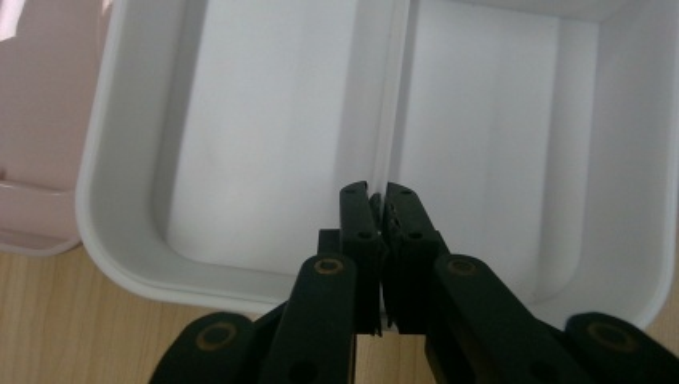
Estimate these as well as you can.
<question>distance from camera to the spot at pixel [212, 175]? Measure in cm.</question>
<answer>18.6</answer>
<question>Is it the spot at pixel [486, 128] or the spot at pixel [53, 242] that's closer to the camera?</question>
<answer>spot at pixel [53, 242]</answer>
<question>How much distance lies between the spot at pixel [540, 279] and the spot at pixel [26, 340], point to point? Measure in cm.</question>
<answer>33.2</answer>
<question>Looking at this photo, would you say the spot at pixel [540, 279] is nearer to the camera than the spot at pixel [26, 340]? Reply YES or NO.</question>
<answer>YES</answer>
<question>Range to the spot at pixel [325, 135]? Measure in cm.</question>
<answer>19.4</answer>
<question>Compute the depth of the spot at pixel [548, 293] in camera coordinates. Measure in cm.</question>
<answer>18.4</answer>
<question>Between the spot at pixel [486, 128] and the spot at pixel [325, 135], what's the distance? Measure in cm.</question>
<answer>9.0</answer>
